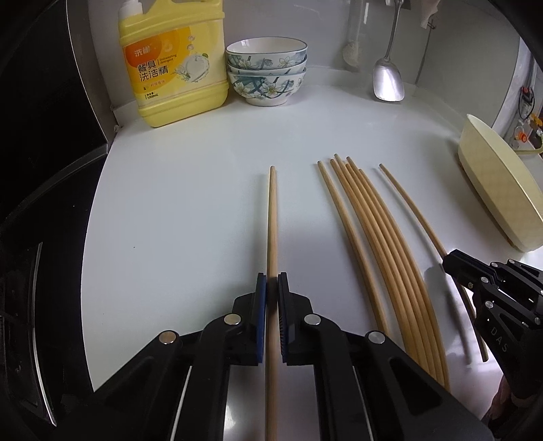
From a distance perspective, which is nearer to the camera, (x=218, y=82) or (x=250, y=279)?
(x=250, y=279)

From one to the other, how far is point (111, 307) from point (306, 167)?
219 mm

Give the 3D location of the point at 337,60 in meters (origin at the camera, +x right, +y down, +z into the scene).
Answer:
(0.139, -0.346, 0.316)

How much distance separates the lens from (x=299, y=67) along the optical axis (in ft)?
0.725

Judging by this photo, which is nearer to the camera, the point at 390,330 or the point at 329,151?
the point at 390,330

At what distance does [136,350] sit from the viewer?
4.09 inches

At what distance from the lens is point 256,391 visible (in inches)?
3.83

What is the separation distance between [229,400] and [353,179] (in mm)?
208

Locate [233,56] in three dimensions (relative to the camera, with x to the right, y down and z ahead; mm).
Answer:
(-50, -224, 204)

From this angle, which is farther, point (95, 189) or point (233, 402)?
point (95, 189)

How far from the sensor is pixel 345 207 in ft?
0.571

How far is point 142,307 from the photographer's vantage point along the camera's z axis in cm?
12.2

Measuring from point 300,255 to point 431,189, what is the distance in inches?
7.59

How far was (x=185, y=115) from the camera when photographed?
25.4 cm

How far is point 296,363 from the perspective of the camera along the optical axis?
67 mm

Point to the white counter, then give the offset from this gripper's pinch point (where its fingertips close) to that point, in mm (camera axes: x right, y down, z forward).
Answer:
(190, 217), offset (-67, -42, 35)

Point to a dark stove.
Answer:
(41, 203)

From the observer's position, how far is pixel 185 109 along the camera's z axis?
24.5 centimetres

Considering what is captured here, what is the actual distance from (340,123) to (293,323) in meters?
0.275
